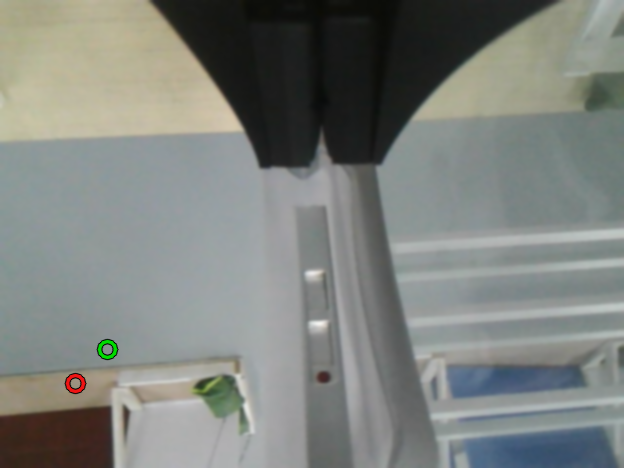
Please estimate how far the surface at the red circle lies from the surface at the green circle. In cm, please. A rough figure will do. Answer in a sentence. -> A straight line from the surface at the red circle to the surface at the green circle would be 46 centimetres long.
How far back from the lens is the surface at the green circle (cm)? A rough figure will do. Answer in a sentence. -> Measured from the camera, the surface at the green circle is 234 centimetres away.
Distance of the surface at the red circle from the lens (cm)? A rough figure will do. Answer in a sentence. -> From the lens, the surface at the red circle is about 261 centimetres away.
